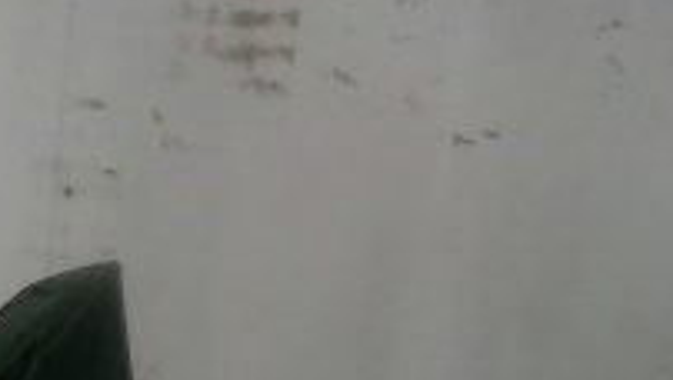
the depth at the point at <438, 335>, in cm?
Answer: ~24.9 centimetres.
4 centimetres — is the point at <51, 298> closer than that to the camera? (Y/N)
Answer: N.
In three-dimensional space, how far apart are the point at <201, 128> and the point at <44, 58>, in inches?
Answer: ~2.3 inches.
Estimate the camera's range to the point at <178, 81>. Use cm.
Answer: ~24.8 centimetres.
